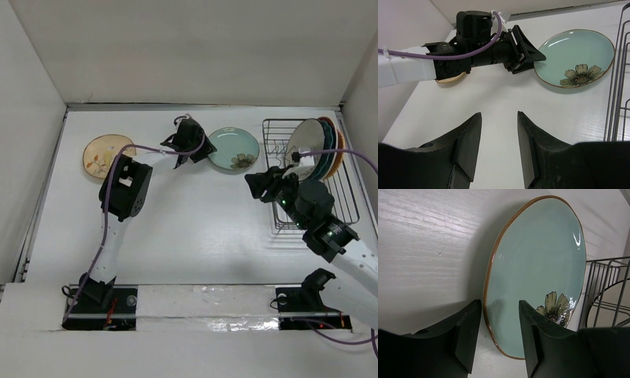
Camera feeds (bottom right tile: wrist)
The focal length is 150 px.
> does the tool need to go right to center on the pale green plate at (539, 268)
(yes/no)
yes
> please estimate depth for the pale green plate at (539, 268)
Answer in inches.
7.3 in
